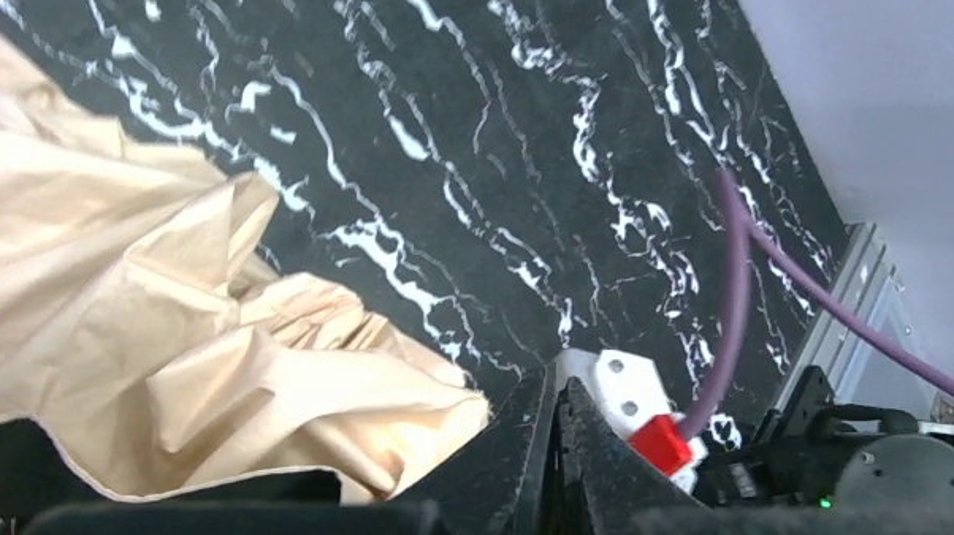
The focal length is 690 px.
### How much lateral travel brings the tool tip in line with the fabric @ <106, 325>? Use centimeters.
13.1 centimeters to the left

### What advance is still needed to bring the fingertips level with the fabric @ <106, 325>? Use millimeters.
38 millimeters

